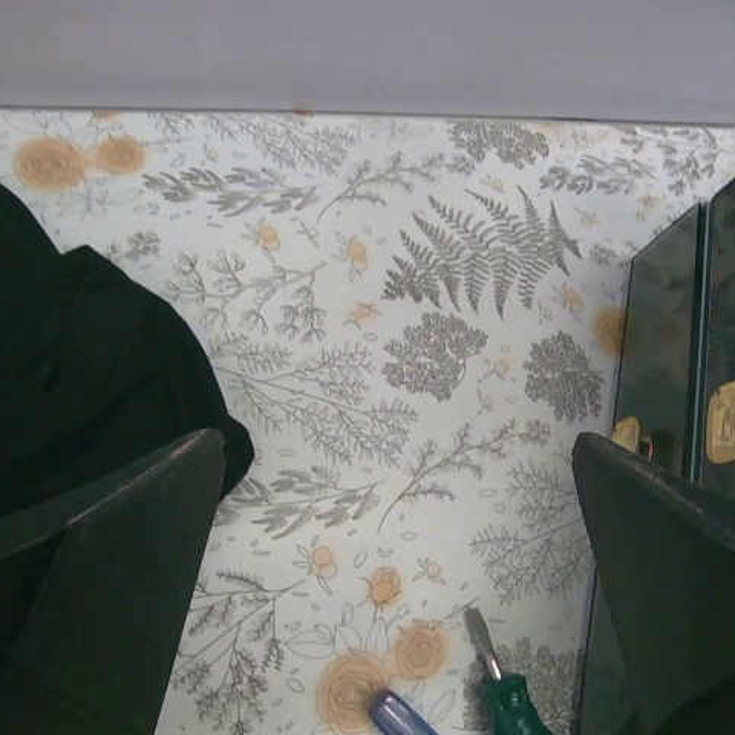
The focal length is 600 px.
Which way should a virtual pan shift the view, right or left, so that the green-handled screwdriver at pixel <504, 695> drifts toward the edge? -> left
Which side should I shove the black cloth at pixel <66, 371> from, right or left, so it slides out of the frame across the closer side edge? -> right
